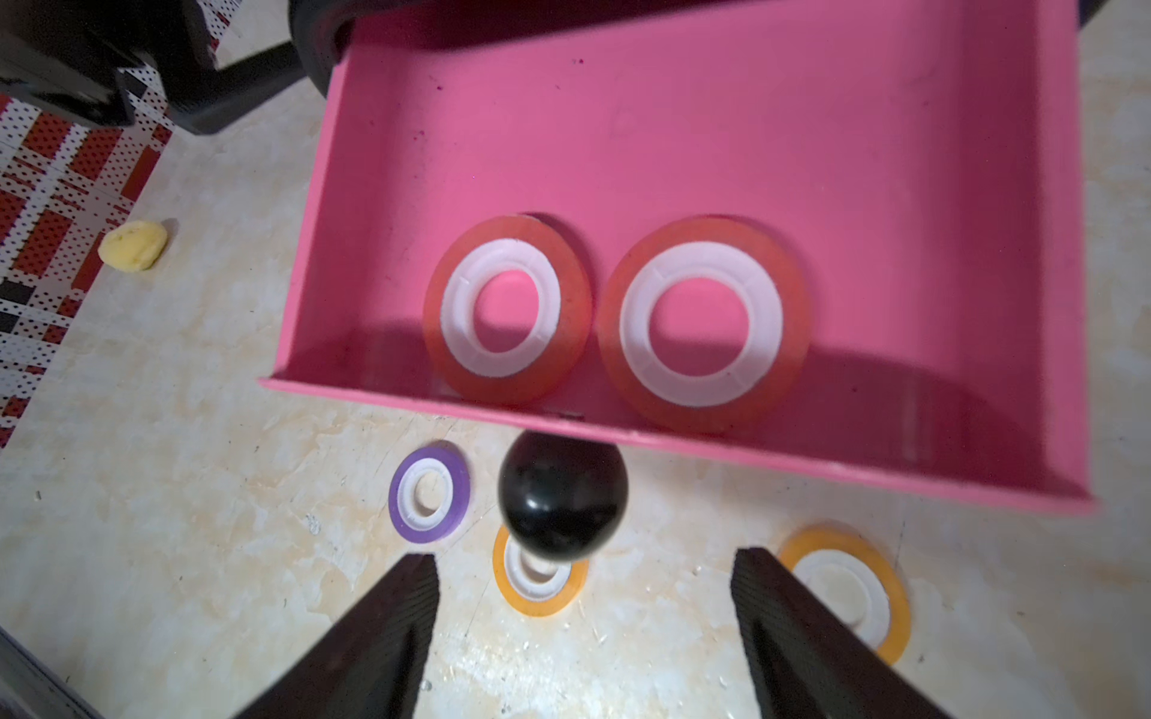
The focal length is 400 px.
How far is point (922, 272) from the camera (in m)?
0.095
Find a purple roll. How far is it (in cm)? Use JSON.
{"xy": [421, 528], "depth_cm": 25.3}
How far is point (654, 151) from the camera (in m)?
0.122
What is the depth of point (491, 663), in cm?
22.5
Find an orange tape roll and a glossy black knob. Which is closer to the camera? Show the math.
Orange tape roll: pixel (513, 243), depth ≈ 12.3 cm
Glossy black knob: pixel (561, 477), depth ≈ 8.9 cm
Comparison: 8.9 < 12.3
Answer: glossy black knob
